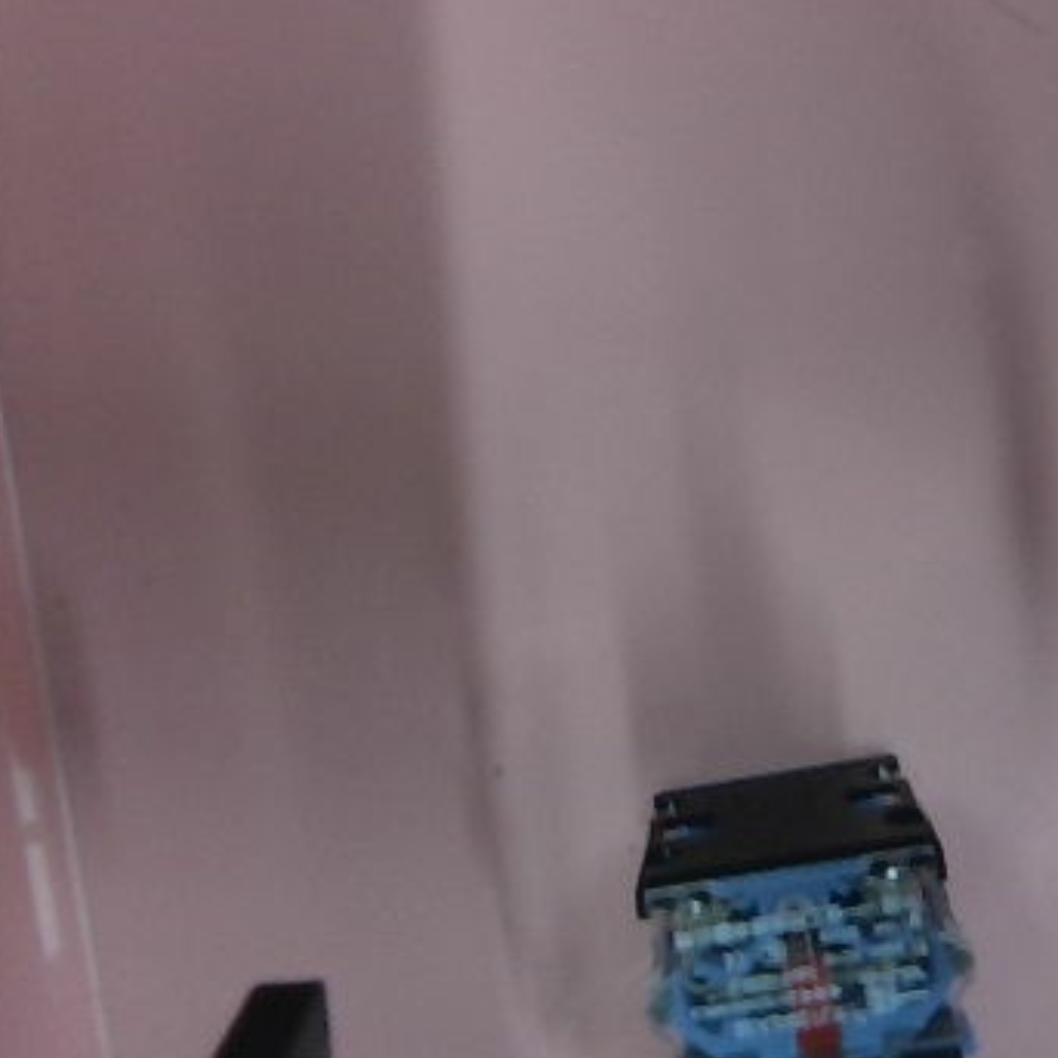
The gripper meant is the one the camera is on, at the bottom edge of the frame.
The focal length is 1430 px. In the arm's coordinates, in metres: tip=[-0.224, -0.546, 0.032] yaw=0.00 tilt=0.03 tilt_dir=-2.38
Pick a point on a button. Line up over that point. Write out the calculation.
Button: pixel (806, 967)
Spot straight below the gripper: (757, 1007)
Gap right in the picture: about 0.005 m
Gap up in the picture: about 0.005 m
Picture right, in the arm's axes = (cos(yaw), sin(yaw)) = (cos(0.00), sin(0.00)) = (1.000, 0.000)
Picture up, in the arm's axes = (-sin(yaw), cos(yaw)) = (0.000, 1.000)
Move = gap right * picture right + gap up * picture up = 0.005 * (1.000, 0.000) + 0.005 * (0.000, 1.000) = (0.005, 0.005) m
New position = tip + move = (-0.224, -0.546) + (0.005, 0.005) = (-0.219, -0.541) m
Distance to move = sqrt(0.005^2 + 0.005^2) = 0.007 m
Lined up before the move (within 0.02 m)? 0.007 < 0.02, so yes
